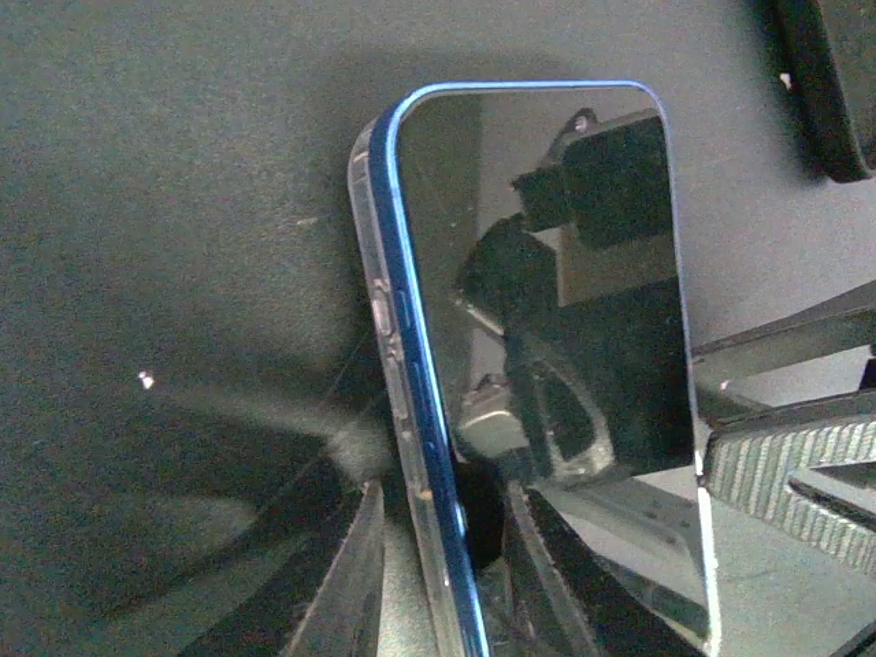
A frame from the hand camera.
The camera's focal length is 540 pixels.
The distance separating the phone at (515, 225) from the fingertips is 2.1 in.
